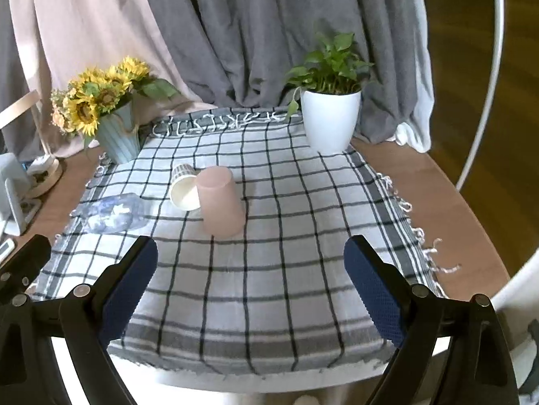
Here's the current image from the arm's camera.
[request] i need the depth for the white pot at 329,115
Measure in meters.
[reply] 0.502 meters
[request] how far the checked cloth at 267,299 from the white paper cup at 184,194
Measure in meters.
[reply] 0.247 meters
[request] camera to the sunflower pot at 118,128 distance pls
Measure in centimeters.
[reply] 57.4 centimeters
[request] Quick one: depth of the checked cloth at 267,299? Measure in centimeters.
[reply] 31.3 centimeters
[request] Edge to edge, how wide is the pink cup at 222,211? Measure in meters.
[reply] 0.061 meters
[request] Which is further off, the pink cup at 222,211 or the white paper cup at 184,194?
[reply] The white paper cup
